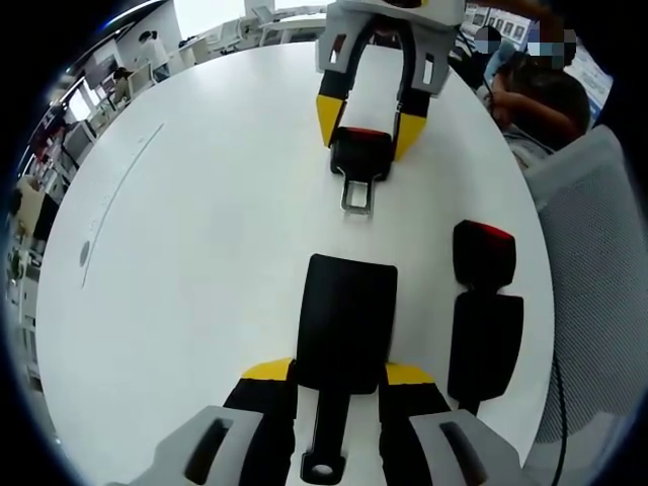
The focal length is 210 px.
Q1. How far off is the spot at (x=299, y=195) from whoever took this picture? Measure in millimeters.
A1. 166 mm

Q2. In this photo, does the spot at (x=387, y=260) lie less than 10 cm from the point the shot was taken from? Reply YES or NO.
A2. NO

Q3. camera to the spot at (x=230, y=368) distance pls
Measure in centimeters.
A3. 12.4 cm

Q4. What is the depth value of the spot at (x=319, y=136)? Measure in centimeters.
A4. 19.1 cm

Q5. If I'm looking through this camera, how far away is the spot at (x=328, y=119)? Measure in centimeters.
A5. 15.0 cm

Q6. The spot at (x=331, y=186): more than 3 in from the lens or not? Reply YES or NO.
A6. YES

